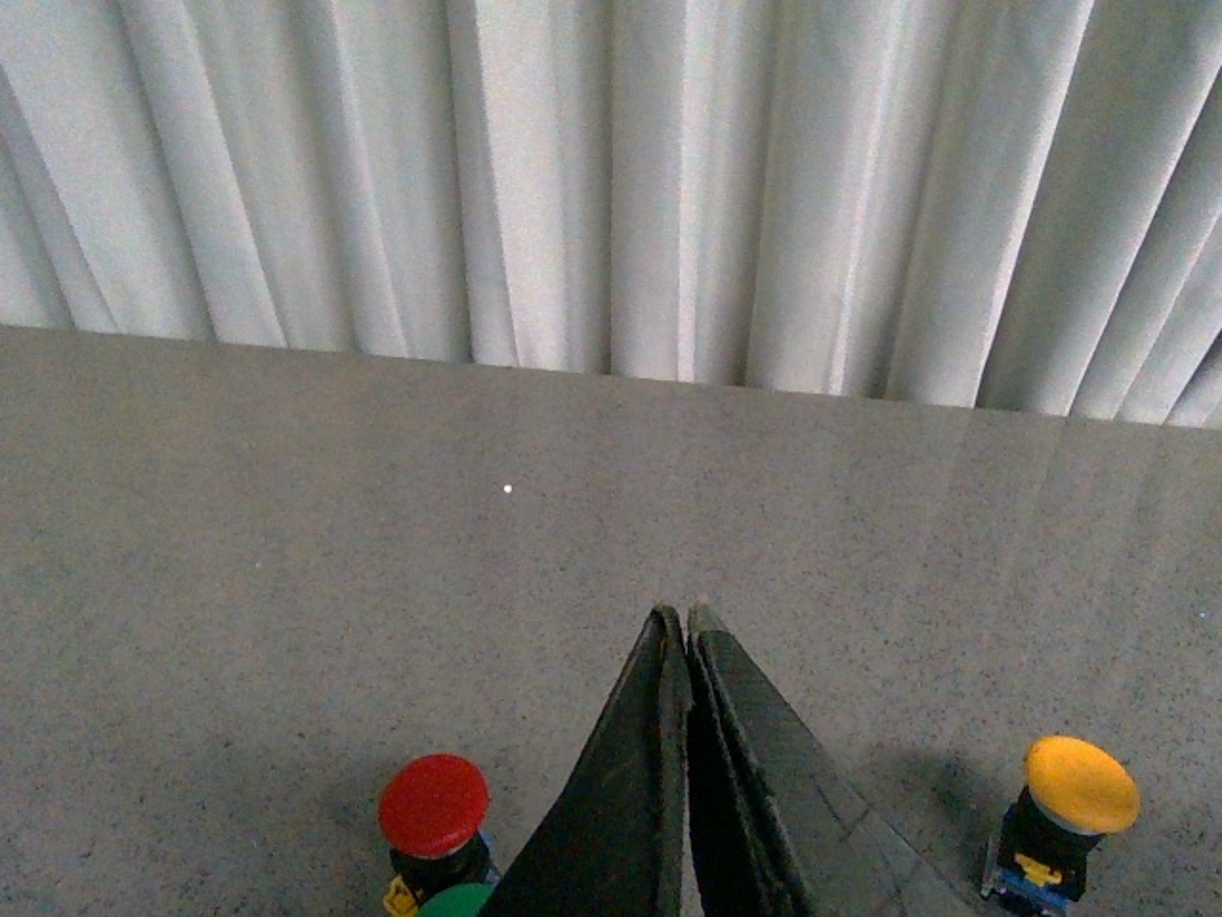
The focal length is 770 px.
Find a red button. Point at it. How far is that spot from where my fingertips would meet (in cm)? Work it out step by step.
Where the fingertips would meet: at (677, 630), depth ≈ 10.2 cm
Red button: at (434, 803), depth ≈ 25.9 cm
Ahead = object depth - fingertip depth = 25.9 - 10.2 = 15.7 cm
Right of the fingertips ≈ -6.9 cm
Down from the fingertips ≈ 9.3 cm
Straight-line distance = sqrt(ahead^2 + right^2 + down^2) = sqrt(15.7^2 + (-6.9)^2 + 9.3^2) = 19.5 cm
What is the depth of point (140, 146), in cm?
68.6
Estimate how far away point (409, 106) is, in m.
0.628
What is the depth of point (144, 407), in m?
0.682
